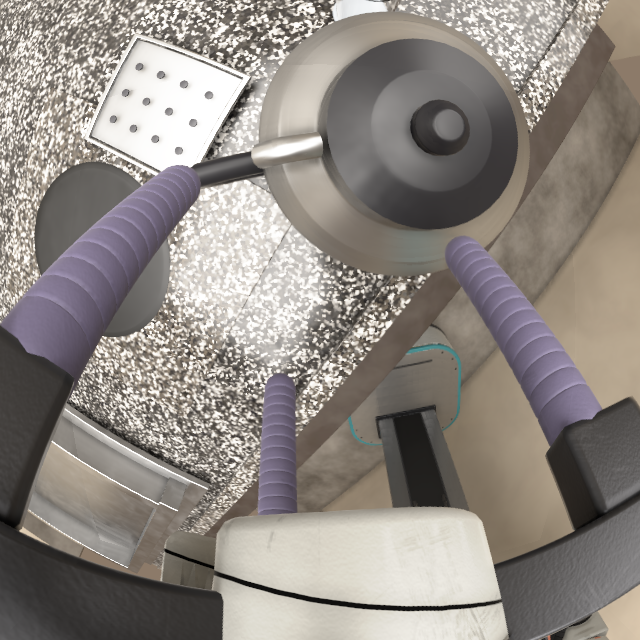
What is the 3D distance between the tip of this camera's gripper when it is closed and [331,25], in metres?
0.162

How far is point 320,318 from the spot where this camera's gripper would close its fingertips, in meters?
0.276

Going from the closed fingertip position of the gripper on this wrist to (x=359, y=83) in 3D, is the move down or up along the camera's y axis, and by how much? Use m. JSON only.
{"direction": "up", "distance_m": 0.090}

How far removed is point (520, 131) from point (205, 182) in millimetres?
201

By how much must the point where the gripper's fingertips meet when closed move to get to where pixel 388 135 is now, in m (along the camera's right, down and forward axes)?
(0.035, -0.065, -0.013)

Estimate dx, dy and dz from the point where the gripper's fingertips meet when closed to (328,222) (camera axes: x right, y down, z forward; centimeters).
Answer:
(0.9, -4.0, 4.5)

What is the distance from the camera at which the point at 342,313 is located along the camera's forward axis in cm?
41.1

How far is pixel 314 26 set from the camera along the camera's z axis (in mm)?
256

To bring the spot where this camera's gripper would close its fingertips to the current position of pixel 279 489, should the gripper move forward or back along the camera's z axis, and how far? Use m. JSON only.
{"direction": "back", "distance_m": 0.018}

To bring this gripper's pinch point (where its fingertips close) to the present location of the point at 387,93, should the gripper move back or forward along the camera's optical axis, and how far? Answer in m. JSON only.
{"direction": "back", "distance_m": 0.021}

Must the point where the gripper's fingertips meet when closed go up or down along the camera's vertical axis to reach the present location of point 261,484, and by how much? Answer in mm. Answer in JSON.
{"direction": "down", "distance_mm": 89}

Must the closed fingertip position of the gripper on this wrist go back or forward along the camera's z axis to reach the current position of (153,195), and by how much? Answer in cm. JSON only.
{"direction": "back", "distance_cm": 6.6}

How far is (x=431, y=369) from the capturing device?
121.8 cm

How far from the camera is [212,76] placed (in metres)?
0.270

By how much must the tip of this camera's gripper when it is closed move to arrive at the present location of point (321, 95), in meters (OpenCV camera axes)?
(0.005, -0.101, 0.004)

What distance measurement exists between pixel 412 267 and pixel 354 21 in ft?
0.539

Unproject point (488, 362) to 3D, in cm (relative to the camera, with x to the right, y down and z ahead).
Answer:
(84.8, 21.4, 147.9)

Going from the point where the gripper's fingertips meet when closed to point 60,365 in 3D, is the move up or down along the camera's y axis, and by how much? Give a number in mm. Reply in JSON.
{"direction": "down", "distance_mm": 24}

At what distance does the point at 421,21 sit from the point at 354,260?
16.5cm

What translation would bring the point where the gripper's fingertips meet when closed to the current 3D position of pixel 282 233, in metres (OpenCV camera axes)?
(-0.039, -0.081, 0.221)
